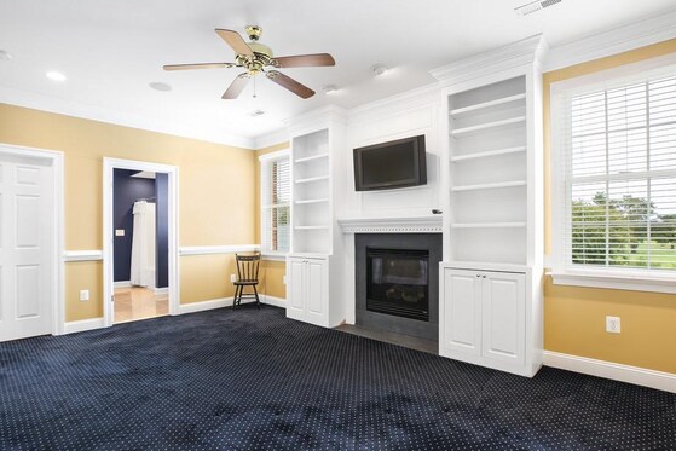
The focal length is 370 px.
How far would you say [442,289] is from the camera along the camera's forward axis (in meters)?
3.62

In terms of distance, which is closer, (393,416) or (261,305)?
(393,416)

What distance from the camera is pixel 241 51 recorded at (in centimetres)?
259

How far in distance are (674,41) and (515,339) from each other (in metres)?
2.58

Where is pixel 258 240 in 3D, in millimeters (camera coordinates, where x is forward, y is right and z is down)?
(6381, -1403, 257)

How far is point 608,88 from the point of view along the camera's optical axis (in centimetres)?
312

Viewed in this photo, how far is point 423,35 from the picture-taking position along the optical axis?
307 cm

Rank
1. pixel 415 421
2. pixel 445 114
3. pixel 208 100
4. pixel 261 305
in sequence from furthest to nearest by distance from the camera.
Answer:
pixel 261 305
pixel 208 100
pixel 445 114
pixel 415 421

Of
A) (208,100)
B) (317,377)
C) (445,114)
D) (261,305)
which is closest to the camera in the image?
(317,377)

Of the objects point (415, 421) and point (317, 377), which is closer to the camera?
point (415, 421)

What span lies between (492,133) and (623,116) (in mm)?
1002

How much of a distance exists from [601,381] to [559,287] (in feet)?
2.58

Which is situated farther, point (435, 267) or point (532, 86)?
point (435, 267)

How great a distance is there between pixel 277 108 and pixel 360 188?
1508 mm

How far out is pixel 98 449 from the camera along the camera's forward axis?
203 centimetres

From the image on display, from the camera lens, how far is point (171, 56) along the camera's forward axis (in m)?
3.30

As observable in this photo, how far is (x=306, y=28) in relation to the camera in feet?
9.54

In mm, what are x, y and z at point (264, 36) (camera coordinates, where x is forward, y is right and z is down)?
(3020, -608, -1546)

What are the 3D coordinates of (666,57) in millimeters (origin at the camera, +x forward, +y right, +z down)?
(2862, 2494, -1275)

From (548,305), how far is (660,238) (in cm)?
97

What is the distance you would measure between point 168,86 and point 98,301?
286 centimetres

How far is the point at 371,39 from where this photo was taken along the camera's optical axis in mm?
3110

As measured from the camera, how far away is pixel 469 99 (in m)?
3.82
